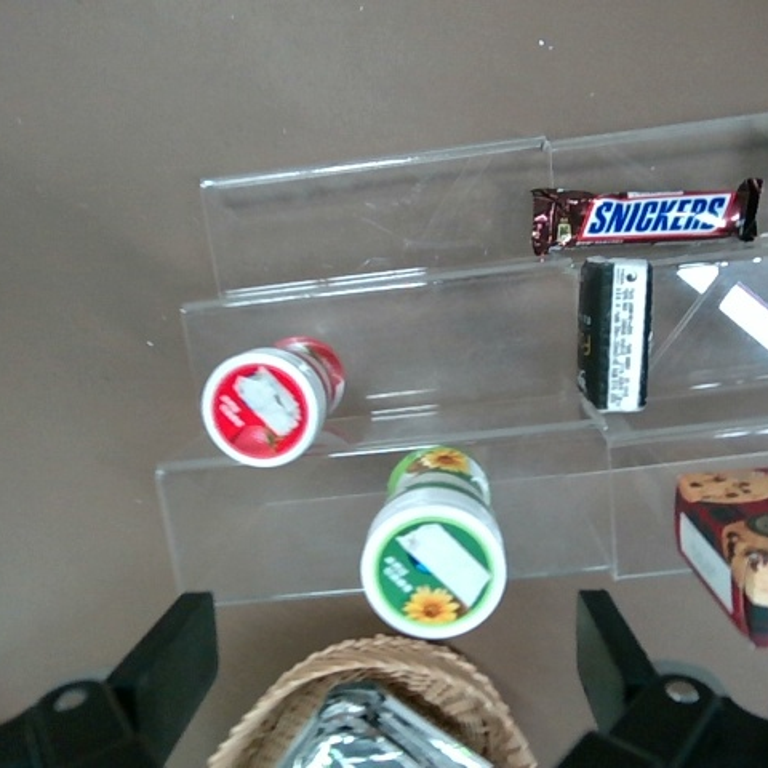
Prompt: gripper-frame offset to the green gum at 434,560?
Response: right 0.8 centimeters, down 2.1 centimeters and forward 7.1 centimeters

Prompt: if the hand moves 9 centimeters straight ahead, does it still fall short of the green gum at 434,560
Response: no

